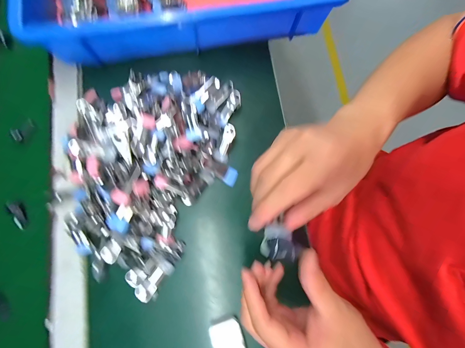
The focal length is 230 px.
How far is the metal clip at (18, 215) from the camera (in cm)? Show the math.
Edge pixels: (7, 202), (24, 228)
Physical size ≈ 4.2 cm
Apparent size = √((24 - 7)² + (228 - 202)²) = 31 px
Depth = focal length × physical size / apparent size = 230 × 4.2 / 31 = 31.2 cm
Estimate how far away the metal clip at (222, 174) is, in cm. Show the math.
Edge pixels: (205, 159), (235, 182)
Physical size ≈ 5.3 cm
Apparent size = √((235 - 205)² + (182 - 159)²) = 38 px
Depth = focal length × physical size / apparent size = 230 × 5.3 / 38 = 32.1 cm
